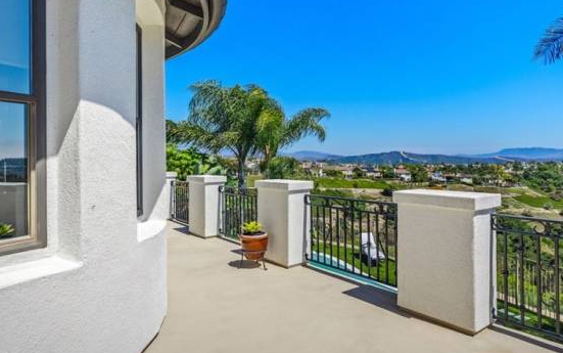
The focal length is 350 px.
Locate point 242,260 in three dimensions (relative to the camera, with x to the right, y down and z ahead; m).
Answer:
(-0.69, 1.50, 6.38)

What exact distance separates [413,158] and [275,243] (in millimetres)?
20202

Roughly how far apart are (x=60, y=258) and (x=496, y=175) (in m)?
22.1

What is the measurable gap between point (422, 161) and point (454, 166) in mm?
1974

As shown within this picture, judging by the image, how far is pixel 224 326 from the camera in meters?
3.92

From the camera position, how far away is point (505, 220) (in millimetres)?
3833

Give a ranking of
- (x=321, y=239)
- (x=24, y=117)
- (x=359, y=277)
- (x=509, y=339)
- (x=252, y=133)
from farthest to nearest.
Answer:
(x=252, y=133), (x=321, y=239), (x=359, y=277), (x=509, y=339), (x=24, y=117)

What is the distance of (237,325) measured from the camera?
394 centimetres

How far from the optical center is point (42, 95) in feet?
8.48

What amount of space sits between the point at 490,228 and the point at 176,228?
7.98m

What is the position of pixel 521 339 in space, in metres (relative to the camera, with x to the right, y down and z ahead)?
(2.42, 1.63, 3.51)

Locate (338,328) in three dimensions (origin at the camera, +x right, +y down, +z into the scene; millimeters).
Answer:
(626, 1641, 3826)

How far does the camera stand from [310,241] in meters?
6.18

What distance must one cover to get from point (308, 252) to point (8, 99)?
15.5ft

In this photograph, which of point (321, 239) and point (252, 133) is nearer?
point (321, 239)

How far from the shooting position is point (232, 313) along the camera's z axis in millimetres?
4254

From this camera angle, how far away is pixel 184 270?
5.97 metres

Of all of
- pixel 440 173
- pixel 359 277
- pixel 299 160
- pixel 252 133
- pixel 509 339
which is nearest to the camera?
pixel 509 339

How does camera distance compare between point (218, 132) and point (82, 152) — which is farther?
point (218, 132)

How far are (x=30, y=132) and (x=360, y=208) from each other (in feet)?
14.0

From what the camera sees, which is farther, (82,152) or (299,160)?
(299,160)

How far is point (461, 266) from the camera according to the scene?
144 inches

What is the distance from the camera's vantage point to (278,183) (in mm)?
6084
